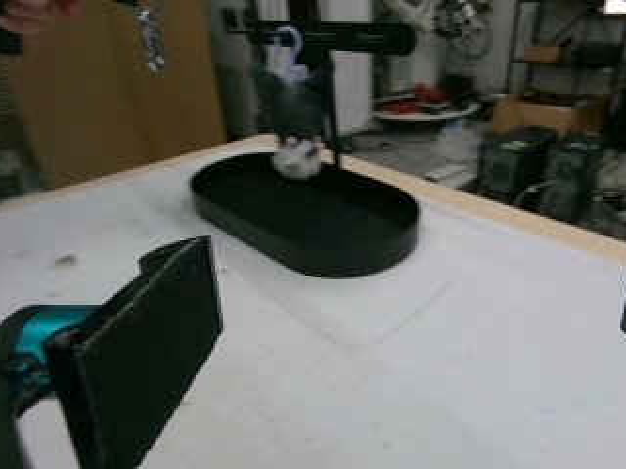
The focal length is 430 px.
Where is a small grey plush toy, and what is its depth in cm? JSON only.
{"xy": [294, 106], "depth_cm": 44.6}
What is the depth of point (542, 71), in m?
3.019
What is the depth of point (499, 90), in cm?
325.8
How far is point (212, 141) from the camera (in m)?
2.188
